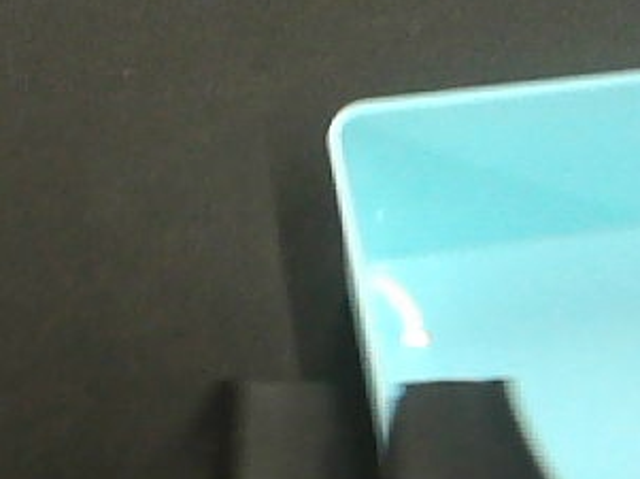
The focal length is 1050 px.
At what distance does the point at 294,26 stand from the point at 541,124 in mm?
156

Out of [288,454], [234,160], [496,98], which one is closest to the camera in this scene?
[288,454]

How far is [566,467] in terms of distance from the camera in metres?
0.380

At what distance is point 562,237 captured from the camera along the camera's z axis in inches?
16.79

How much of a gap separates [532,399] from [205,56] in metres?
0.210

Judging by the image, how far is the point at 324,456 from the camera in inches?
3.73

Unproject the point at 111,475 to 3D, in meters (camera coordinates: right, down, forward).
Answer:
(-0.073, 0.082, 0.379)

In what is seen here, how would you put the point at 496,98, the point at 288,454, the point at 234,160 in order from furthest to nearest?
1. the point at 234,160
2. the point at 496,98
3. the point at 288,454

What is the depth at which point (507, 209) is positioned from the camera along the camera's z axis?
0.408 metres

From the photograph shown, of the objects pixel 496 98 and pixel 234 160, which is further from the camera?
pixel 234 160

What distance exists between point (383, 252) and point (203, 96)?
0.113 meters

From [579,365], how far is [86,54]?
0.253 m

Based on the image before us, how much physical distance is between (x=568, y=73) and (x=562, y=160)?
3.84 inches

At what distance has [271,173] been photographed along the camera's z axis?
442mm

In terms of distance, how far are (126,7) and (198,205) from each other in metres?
0.116

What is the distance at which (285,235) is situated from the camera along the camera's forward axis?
1.397 feet

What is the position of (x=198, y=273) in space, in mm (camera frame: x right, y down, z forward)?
(-48, 13, 417)

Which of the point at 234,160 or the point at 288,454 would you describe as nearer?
the point at 288,454

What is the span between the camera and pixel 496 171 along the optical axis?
1.278 feet

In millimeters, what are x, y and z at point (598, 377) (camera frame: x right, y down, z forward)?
(104, 51, 396)

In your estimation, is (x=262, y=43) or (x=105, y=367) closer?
(x=105, y=367)

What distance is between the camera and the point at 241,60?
0.472 meters

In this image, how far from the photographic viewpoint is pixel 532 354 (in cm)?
40.0
